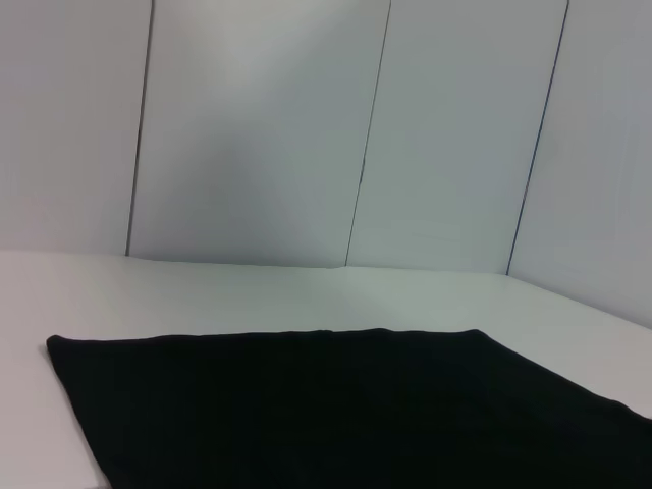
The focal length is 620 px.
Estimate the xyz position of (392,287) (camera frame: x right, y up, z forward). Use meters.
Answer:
(0.123, -0.065, 1.038)

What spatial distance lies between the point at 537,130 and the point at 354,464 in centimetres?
99.2

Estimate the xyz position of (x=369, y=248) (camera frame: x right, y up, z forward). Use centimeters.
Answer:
(9.4, 0.2, 115.8)

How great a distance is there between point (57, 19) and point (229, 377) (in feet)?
1.871

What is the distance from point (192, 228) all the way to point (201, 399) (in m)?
0.517

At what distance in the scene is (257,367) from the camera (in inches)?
23.68

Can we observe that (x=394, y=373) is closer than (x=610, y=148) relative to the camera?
Yes

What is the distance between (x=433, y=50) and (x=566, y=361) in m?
0.600

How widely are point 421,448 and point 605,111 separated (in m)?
0.886

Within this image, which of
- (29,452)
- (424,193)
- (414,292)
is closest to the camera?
(29,452)

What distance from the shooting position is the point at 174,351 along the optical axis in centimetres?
60.6

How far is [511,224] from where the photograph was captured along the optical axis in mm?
1300

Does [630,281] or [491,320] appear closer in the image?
[491,320]

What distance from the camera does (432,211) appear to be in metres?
1.202

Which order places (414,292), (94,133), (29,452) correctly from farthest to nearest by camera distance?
(414,292) > (94,133) > (29,452)

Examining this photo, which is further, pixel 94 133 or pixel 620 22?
pixel 620 22

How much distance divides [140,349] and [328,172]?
0.565 m

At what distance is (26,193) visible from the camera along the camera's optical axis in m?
0.874

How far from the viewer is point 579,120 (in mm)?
1189

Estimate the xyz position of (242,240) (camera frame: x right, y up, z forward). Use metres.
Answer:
(-0.128, 0.014, 1.038)

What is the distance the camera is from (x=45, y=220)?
2.932ft

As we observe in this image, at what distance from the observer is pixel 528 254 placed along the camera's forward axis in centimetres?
128.3

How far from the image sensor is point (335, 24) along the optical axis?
1019mm
